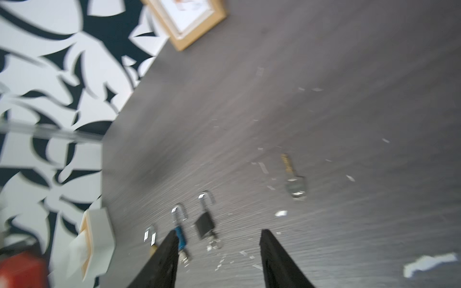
After a 9 cm push forward along its pointing axis, is the end effector still shy of the black padlock at (x=204, y=223)?
a) No
b) Yes
b
Measure the sideways offset of the black padlock at (x=204, y=223) from the jaws.
a) left 2.4 cm
b) right 2.4 cm
a
